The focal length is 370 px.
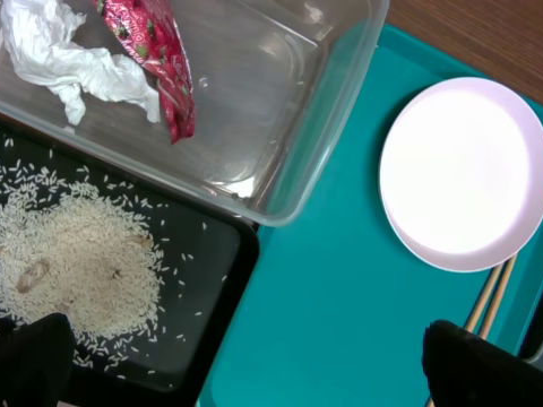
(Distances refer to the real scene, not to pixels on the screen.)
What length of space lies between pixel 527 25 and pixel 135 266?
0.46m

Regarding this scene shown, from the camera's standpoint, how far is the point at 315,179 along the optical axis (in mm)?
243

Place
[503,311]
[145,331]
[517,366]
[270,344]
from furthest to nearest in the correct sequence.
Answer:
[503,311] > [270,344] > [145,331] > [517,366]

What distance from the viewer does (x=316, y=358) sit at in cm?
36.0

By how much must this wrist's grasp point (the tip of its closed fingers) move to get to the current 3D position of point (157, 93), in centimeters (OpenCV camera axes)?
(-8.5, -12.2, 19.3)

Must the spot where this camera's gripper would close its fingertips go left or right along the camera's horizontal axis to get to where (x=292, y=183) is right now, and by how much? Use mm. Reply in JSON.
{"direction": "right", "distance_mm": 21}

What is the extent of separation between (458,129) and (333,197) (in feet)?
0.48

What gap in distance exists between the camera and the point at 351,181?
0.36 m

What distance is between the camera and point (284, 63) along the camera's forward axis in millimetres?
338

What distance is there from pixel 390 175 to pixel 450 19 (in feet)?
0.56

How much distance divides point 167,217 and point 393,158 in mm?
220

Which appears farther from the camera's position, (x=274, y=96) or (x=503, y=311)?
(x=503, y=311)

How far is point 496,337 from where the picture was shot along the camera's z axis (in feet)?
1.32

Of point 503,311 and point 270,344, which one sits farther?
point 503,311

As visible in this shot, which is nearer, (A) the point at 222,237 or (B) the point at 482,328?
(A) the point at 222,237

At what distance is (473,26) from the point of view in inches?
15.07

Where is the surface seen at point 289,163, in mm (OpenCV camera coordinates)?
(15, -36, 330)

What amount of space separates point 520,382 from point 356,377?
0.34 metres

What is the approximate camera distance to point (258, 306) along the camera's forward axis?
345 millimetres

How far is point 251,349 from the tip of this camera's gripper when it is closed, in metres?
0.27

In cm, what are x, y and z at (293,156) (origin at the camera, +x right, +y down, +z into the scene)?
(1.9, -4.1, 32.5)

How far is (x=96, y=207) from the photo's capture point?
0.31 m

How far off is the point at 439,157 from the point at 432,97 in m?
0.06

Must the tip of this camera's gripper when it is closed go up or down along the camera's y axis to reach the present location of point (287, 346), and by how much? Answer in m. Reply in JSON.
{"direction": "down", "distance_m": 0.104}

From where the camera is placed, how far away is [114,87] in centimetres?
28.4

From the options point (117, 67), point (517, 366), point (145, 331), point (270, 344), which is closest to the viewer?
point (517, 366)

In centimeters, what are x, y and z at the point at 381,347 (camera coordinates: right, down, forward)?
(11.1, 14.5, 37.5)
